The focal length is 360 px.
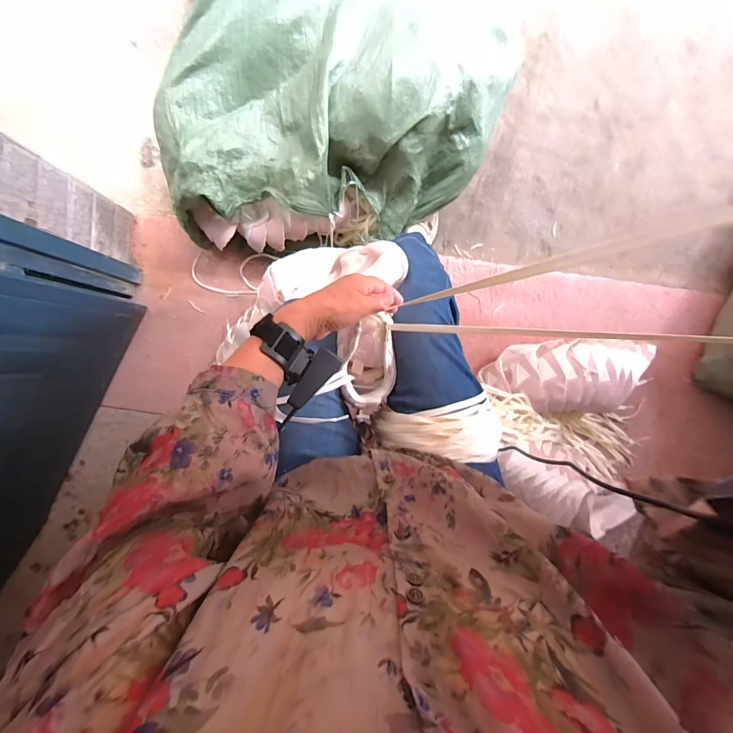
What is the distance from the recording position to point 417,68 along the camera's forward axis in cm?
64.6

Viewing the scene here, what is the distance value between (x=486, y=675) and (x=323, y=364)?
27.1 cm

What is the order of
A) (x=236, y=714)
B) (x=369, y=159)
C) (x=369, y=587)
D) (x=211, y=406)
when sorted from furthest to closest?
(x=369, y=159) → (x=211, y=406) → (x=369, y=587) → (x=236, y=714)

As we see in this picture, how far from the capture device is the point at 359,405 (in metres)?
0.506

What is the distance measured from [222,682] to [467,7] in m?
0.964

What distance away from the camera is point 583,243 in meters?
0.967

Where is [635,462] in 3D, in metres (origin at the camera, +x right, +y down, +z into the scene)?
(0.708, 0.253, 0.941)

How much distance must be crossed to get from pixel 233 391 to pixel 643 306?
1.053 metres

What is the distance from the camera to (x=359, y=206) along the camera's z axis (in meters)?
0.821

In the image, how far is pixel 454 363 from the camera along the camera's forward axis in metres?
0.492

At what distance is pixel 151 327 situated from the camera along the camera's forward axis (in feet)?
3.010

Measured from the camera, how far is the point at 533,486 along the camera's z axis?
81.3 cm

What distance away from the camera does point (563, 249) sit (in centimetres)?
96.1

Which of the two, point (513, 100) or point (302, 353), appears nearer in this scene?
point (302, 353)

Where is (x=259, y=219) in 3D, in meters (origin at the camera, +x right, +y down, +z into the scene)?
(-0.238, -0.325, 0.793)

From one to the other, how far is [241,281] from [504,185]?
733mm

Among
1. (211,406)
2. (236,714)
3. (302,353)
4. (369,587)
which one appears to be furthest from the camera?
(302,353)

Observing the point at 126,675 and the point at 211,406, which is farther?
the point at 211,406

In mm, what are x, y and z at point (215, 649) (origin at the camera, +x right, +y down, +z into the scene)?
(-81, 151, 191)

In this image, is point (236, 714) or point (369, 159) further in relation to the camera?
point (369, 159)

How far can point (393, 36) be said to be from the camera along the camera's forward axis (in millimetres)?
644

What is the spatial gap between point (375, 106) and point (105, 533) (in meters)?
0.747

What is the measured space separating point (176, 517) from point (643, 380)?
1.114 metres
